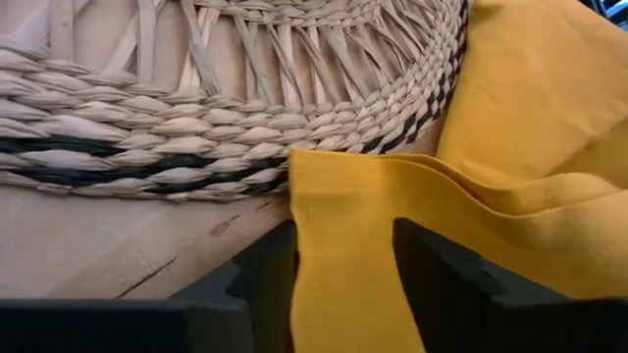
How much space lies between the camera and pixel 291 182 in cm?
10.6

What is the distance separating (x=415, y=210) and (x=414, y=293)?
0.196 feet

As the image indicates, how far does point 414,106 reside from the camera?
0.157 m

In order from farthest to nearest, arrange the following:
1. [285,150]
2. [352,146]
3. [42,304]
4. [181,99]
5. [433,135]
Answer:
[433,135] → [352,146] → [285,150] → [181,99] → [42,304]

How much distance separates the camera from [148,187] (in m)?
0.070

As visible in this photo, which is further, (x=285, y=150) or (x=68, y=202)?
(x=285, y=150)

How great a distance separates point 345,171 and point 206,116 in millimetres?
55

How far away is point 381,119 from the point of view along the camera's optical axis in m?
0.139

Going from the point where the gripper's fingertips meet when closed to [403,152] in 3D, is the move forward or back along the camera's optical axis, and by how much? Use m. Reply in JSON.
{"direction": "forward", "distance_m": 0.045}

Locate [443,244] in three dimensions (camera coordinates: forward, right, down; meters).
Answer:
(0.083, 0.033, 0.017)

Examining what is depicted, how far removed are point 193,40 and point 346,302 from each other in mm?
100

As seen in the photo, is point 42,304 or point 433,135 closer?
point 42,304

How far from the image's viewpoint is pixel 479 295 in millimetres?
61

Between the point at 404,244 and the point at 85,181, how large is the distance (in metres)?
0.082

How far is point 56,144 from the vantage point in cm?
6.7

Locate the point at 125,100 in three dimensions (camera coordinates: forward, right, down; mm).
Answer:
(77, -47, -19)

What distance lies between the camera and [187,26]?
0.301 ft

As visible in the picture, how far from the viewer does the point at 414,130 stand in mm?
157

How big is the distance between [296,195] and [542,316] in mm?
75

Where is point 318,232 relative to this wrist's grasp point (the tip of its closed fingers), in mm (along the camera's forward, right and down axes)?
(6, -9, 0)

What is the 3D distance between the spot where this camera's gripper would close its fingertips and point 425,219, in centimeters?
5.3

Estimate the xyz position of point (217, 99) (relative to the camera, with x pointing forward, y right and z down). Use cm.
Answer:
(9.1, -2.8, -2.3)

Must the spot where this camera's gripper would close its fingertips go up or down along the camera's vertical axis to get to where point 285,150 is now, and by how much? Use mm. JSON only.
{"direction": "up", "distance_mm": 29}

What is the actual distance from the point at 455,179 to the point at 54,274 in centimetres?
14.2

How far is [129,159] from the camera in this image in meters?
0.075

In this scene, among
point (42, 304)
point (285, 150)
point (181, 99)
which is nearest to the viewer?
point (42, 304)

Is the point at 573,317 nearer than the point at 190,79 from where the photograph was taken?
Yes
